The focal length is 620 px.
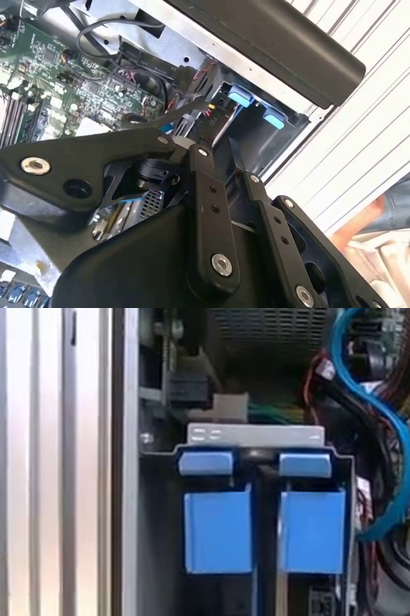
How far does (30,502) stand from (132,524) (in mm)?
199

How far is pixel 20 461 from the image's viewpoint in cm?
38.1

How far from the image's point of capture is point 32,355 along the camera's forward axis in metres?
0.385

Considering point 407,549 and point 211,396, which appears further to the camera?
point 407,549

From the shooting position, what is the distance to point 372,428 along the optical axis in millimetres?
258

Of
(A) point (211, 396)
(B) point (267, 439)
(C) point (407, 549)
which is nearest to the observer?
(B) point (267, 439)

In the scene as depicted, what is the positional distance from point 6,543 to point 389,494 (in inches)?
8.90

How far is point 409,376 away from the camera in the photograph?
27.2cm

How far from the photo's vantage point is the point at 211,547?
20.1 centimetres

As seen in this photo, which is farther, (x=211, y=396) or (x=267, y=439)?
(x=211, y=396)

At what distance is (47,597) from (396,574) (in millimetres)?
202

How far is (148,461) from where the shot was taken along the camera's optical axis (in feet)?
0.667

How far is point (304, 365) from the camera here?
12.90 inches

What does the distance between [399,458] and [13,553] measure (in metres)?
0.232

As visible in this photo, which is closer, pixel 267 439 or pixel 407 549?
pixel 267 439

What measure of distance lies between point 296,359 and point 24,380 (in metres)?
0.163

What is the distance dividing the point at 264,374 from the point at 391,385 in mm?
83

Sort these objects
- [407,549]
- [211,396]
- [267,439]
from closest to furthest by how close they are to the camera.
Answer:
[267,439], [211,396], [407,549]

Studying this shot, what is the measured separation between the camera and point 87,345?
383mm

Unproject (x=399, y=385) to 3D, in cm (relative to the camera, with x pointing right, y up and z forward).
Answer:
(8.7, 3.4, 27.5)

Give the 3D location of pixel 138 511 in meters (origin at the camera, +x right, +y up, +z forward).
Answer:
(-0.020, -0.016, 0.200)

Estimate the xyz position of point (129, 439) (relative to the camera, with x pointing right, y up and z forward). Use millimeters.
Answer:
(-22, 6, 195)

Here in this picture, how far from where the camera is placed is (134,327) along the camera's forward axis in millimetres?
197
